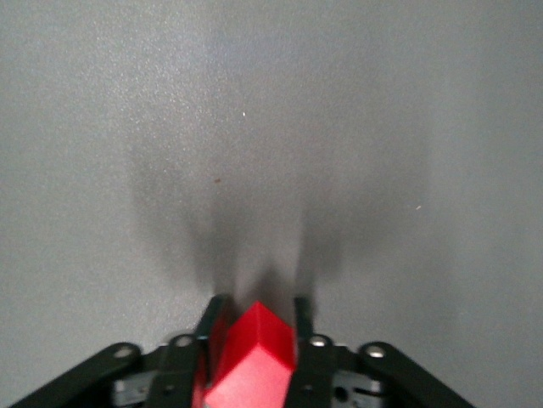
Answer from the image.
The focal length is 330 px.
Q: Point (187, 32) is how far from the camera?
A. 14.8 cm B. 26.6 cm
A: A
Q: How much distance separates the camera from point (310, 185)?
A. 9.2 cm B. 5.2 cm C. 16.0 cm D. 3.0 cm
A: C
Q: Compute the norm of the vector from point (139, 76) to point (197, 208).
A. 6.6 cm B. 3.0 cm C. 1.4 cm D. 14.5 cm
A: A
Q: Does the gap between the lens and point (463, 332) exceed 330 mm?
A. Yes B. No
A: B
